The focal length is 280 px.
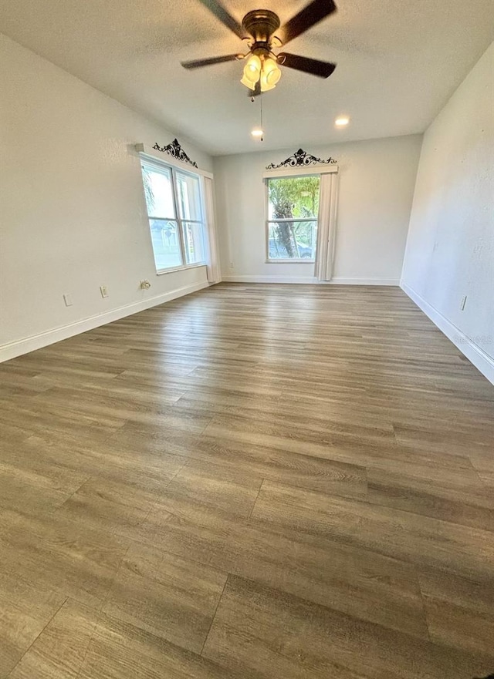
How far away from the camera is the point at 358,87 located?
119 inches

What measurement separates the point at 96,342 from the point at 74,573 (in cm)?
230

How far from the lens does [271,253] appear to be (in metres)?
5.93

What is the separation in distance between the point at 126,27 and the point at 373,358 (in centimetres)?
319

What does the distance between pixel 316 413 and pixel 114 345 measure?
205 cm

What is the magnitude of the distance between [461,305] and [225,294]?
343 cm

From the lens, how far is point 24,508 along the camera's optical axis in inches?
42.7

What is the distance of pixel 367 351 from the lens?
97.0 inches

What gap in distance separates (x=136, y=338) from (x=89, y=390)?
3.47 feet

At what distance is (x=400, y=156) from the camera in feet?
15.6

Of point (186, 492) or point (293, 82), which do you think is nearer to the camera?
point (186, 492)

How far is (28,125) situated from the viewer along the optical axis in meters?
2.48

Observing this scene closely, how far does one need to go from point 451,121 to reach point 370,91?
1.01m

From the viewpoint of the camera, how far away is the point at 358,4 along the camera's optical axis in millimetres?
1915

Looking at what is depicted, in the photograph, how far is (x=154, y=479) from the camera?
1.20 metres

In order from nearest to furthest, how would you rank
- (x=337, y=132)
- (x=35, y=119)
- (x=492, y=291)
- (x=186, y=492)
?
1. (x=186, y=492)
2. (x=492, y=291)
3. (x=35, y=119)
4. (x=337, y=132)

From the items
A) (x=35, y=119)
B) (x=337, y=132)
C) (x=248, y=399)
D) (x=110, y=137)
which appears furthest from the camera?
(x=337, y=132)

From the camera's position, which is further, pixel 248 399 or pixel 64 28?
pixel 64 28

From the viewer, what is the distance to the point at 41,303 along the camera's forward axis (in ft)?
8.92

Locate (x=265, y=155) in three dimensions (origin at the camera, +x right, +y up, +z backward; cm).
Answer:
(34, 349, -532)

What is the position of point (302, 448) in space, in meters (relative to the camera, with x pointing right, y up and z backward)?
(0.27, -0.53, -1.35)

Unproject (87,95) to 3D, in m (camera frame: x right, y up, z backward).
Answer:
(-1.67, 2.56, -2.95)
